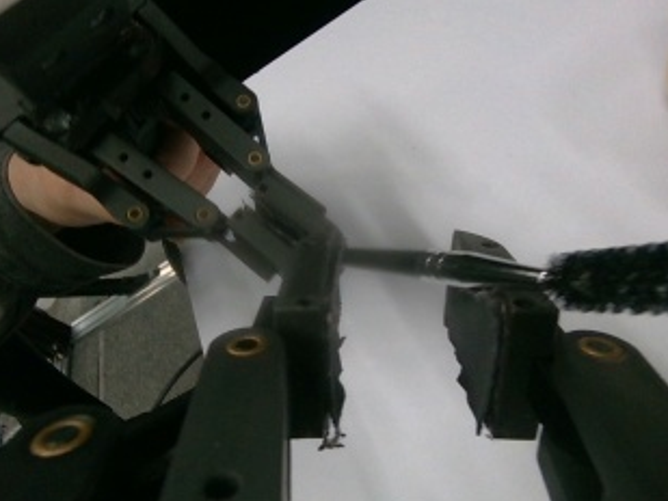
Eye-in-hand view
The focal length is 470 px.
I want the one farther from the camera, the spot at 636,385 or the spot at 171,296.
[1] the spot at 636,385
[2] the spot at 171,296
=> 2
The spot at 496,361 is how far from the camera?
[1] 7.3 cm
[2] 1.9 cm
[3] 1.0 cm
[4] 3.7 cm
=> 1
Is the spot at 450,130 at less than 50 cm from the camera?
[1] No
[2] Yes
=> 2
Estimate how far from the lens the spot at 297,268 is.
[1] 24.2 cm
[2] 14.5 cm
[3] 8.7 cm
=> 3
